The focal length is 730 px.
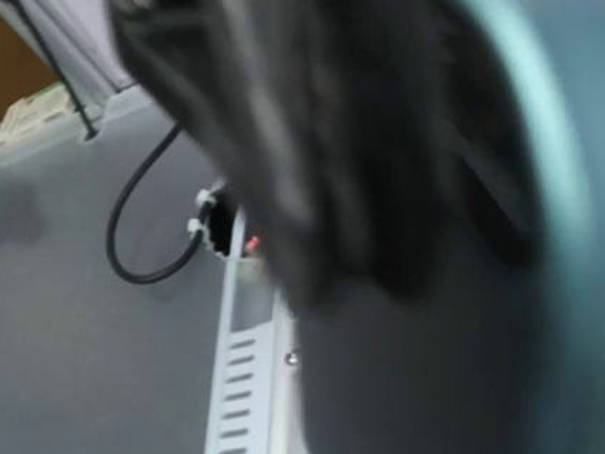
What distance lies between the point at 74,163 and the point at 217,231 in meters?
0.215

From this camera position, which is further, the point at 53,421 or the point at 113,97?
the point at 113,97

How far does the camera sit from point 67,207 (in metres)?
0.589

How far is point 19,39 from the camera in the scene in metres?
1.338

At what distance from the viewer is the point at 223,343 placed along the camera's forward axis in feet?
1.382

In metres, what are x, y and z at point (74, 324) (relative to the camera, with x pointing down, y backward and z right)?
(0.069, -0.496, -0.159)

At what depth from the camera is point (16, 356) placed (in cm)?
50.7

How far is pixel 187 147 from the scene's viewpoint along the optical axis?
1.832 ft

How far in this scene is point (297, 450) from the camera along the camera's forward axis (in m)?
0.356

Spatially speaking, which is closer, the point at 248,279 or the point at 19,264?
the point at 248,279

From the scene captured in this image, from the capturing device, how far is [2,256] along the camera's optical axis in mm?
598

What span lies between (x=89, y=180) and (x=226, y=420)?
28.9cm

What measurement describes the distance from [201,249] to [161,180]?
9.5cm

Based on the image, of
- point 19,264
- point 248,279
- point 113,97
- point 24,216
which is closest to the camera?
point 248,279

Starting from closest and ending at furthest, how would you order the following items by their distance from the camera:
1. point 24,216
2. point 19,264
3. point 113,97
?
1. point 19,264
2. point 24,216
3. point 113,97

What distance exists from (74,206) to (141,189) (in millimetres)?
71

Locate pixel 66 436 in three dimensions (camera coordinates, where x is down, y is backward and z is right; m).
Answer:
(0.132, -0.437, -0.148)

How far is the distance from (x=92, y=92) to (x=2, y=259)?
0.180 m

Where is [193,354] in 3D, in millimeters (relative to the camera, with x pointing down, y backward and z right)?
(76, -427, -65)

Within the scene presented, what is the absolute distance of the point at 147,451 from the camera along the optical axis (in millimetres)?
400

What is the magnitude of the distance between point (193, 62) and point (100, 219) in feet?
1.593

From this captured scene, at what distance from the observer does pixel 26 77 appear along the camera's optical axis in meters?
1.415
